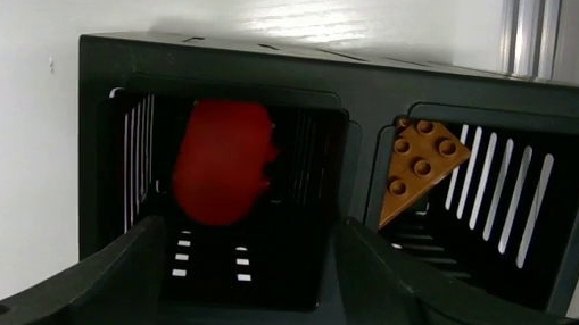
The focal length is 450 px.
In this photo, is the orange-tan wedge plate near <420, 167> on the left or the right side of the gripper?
right
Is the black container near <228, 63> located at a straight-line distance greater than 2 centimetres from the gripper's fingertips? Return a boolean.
true
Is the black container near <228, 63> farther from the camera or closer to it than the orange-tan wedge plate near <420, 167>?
closer
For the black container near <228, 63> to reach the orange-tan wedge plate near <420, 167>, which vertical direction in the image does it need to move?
down
